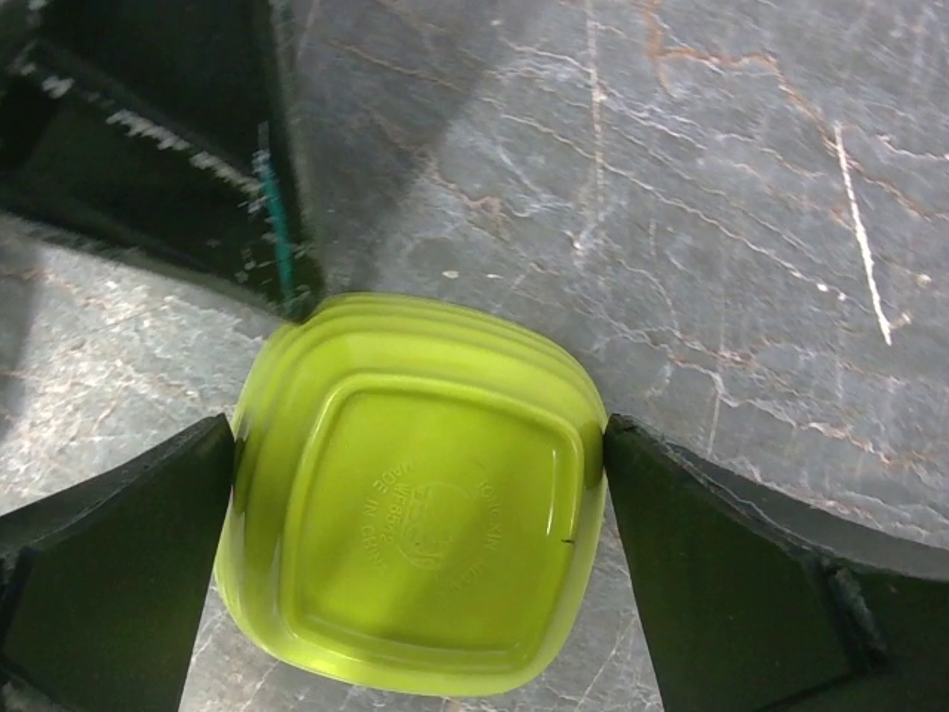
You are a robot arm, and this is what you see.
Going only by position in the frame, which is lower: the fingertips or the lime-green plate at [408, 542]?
the lime-green plate at [408, 542]
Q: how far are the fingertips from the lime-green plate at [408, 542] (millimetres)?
26
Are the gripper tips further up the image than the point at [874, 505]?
yes
